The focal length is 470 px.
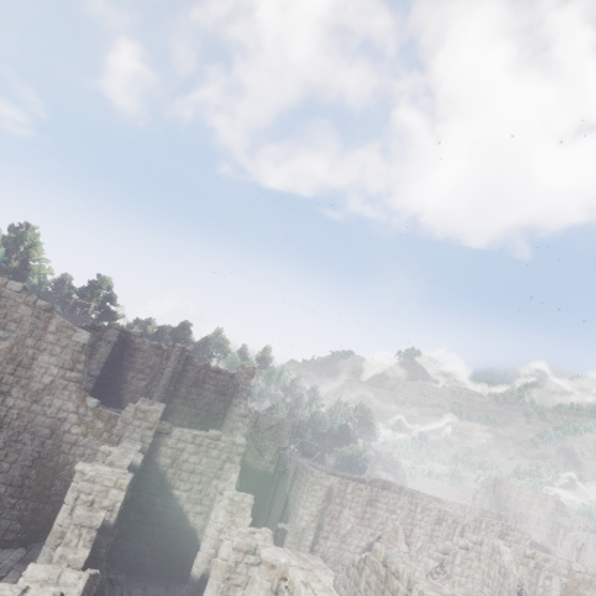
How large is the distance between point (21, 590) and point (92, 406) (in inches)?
764

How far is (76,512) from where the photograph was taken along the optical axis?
1379 centimetres

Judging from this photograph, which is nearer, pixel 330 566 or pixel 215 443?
pixel 215 443

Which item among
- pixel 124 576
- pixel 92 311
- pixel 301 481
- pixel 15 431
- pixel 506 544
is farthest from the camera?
pixel 92 311

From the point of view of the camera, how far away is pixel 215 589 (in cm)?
1480

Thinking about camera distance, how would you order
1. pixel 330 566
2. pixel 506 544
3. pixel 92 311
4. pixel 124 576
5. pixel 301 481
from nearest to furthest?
pixel 124 576 < pixel 506 544 < pixel 330 566 < pixel 301 481 < pixel 92 311

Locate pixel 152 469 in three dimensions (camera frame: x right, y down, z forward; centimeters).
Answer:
(-720, 888, 2429)

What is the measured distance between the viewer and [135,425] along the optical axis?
24186 mm

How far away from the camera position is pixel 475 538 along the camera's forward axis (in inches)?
996

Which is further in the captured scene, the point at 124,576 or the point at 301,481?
the point at 301,481

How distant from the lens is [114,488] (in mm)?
14534

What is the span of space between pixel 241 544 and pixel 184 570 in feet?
35.8

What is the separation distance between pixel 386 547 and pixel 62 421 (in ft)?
54.8

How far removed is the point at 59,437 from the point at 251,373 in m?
14.1

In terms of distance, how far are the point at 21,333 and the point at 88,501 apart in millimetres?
12875

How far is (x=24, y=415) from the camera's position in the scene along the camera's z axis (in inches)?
930

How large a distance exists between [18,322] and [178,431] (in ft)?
30.2

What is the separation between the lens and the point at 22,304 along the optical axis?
24.6 meters

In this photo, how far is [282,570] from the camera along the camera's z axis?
10.0 metres

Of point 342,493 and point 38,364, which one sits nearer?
point 38,364

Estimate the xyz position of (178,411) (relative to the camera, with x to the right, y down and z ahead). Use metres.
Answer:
(-8.18, 8.25, 33.98)

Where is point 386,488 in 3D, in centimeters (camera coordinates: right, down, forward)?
(776, 1661, 3850)

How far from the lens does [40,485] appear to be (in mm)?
23146
